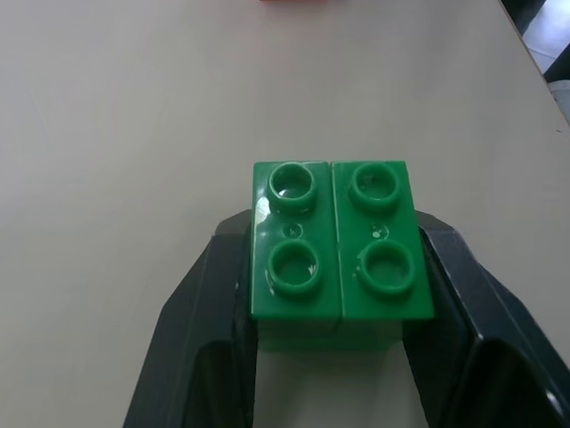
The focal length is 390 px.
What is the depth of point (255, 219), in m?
0.077
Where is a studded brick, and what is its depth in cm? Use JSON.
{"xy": [340, 241], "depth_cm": 7.3}
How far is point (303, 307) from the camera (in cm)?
6.8
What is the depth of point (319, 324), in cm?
7.1
